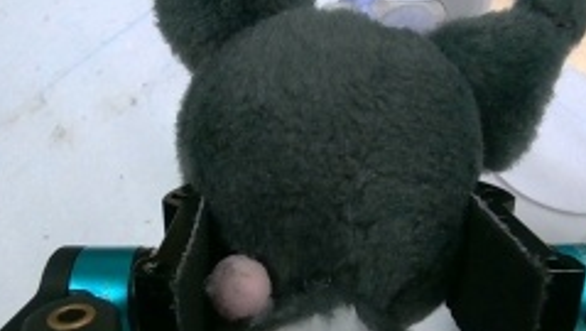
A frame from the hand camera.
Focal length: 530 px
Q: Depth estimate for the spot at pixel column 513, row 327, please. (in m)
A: Approx. 0.078 metres
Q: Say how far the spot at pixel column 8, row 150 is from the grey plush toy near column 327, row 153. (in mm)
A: Approx. 336 millimetres
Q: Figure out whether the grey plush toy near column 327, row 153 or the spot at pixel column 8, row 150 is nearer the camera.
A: The grey plush toy near column 327, row 153
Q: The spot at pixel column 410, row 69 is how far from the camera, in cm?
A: Approx. 8.9 centimetres
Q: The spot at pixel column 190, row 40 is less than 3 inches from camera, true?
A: No
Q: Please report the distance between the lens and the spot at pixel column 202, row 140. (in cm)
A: Approx. 9.1 centimetres
